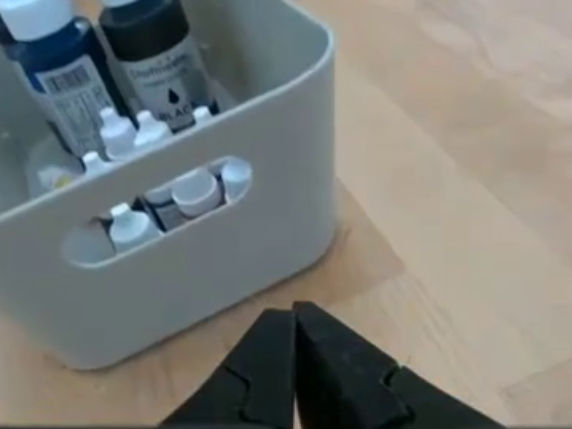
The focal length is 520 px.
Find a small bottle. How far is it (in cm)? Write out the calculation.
Position in the image: (145, 24)
Edge pixels: (110, 48), (185, 15)
Span in pixels = √((185 − 110)² + (48 − 15)²) = 82 px
True span ≈ 3.5 cm
Depth = focal length × true span / span in pixels = 520 × 3.5 / 82 = 22.2 cm
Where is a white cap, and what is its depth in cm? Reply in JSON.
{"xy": [201, 187], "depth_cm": 19.6}
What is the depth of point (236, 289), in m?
0.19
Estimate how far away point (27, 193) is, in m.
0.27
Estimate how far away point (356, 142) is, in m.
0.25
